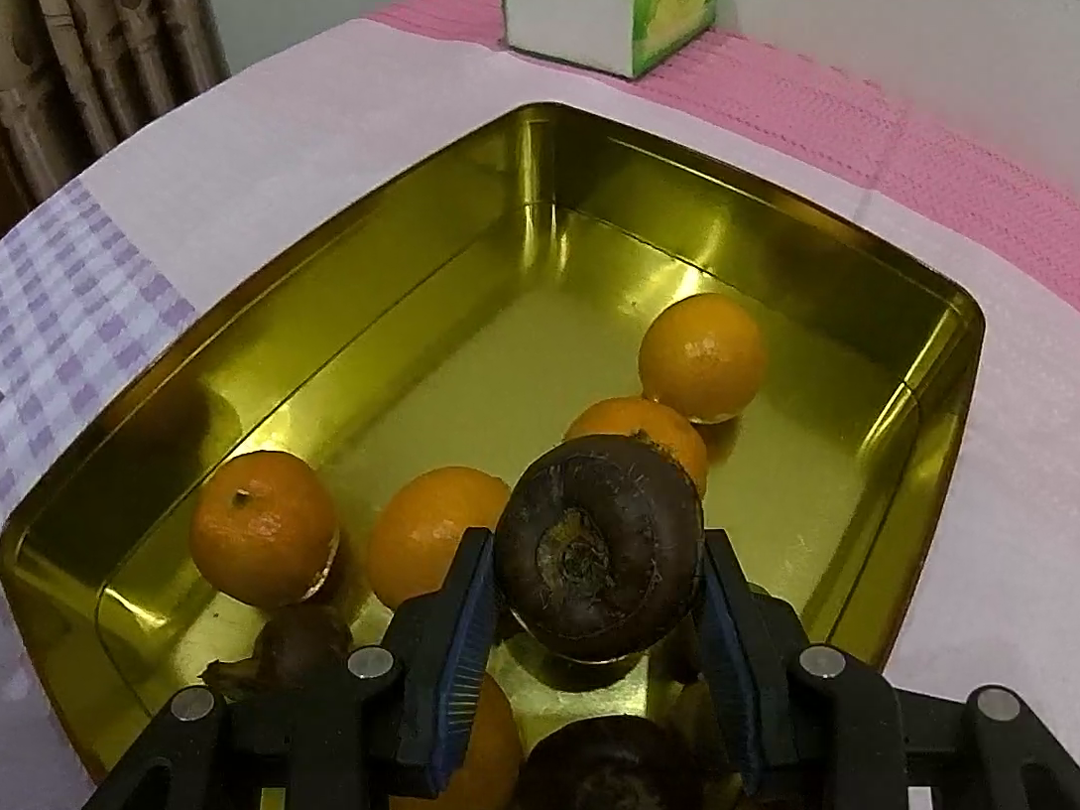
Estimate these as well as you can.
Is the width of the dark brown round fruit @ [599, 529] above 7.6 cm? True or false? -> False.
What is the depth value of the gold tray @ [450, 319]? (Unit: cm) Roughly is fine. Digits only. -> 20
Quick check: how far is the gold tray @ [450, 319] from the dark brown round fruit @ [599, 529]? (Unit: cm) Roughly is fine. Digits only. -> 12
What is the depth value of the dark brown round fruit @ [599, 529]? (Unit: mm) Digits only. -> 103
